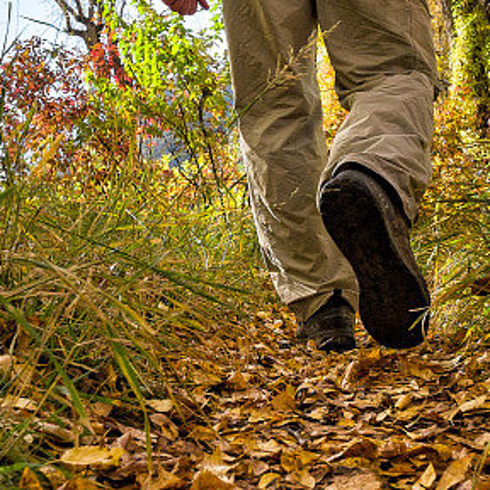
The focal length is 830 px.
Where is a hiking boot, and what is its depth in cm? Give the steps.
Pixel: (378, 256)
Endpoints: (344, 167), (412, 346)
Size in pixels = sqrt((412 - 344)^2 + (346 - 167)^2) = 191 px
True size: about 29.2 cm
Distance from the camera = focal length * true size / size in pixels = 830 * 29.2 / 191 = 126.9 cm
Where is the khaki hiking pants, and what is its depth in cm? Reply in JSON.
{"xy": [366, 48], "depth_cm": 146.1}
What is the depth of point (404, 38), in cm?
145.2
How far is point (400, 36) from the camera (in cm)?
145.0
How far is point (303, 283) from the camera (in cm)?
156.2
